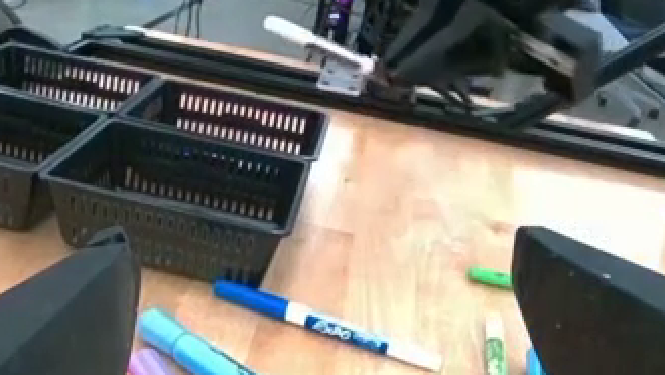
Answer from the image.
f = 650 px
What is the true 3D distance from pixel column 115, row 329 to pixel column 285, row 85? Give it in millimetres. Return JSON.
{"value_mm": 678}
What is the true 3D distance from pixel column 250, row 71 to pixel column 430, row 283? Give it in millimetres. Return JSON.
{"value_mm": 415}
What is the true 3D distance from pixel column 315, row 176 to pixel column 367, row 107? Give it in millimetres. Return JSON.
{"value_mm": 203}
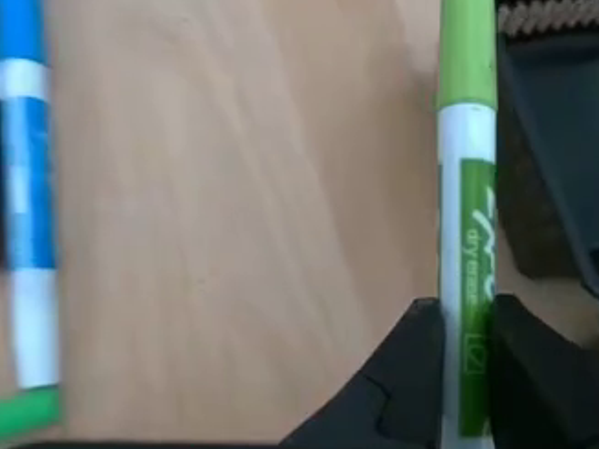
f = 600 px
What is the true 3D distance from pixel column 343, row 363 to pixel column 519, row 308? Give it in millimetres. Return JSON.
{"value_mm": 87}
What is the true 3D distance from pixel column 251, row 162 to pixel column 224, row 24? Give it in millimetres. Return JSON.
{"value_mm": 50}
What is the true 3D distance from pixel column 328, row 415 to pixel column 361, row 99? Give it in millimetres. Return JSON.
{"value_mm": 153}
